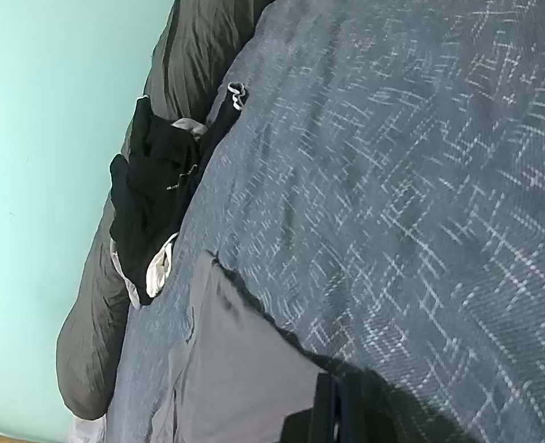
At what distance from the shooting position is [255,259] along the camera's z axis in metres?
0.236

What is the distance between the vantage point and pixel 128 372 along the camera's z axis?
2.430ft

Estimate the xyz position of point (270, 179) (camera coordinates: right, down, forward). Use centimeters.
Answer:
(-0.2, -3.1, 26.1)

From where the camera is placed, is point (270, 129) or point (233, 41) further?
point (233, 41)

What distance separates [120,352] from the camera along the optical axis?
98.3cm

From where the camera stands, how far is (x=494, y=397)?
64 millimetres

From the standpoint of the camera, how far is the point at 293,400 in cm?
14.1

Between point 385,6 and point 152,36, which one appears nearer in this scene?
point 385,6

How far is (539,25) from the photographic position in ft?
0.276

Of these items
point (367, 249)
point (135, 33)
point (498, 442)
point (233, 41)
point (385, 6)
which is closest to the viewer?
point (498, 442)

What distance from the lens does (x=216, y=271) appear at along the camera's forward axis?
281 mm

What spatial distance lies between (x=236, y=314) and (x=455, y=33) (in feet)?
0.673

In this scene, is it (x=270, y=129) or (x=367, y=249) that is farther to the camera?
(x=270, y=129)

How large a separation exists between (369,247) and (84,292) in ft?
3.671

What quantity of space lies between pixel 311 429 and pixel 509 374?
54mm

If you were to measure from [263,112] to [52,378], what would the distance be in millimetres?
1679

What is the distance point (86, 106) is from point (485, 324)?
1.216 metres

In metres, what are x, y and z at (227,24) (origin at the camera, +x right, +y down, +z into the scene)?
(-0.122, -0.464, 0.726)

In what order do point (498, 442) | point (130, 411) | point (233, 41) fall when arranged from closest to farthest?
point (498, 442), point (130, 411), point (233, 41)

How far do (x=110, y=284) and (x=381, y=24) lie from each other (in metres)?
0.945

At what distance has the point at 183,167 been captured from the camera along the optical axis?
64.1cm

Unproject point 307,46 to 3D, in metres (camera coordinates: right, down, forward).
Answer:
(0.026, -0.169, 0.305)

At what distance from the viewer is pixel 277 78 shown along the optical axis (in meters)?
0.358
